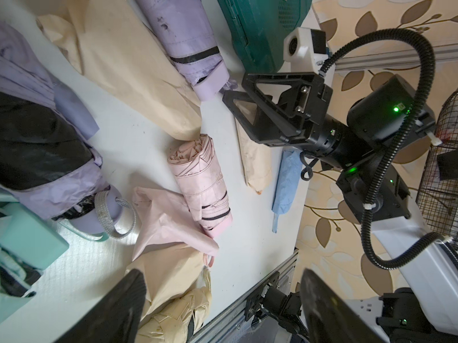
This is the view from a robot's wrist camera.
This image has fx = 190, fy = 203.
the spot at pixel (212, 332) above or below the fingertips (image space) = below
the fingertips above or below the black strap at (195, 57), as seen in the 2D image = below
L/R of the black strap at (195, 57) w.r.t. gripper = left
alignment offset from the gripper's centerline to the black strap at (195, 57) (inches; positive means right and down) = (-1.2, -3.8)
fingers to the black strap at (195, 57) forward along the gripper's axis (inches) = 6.9
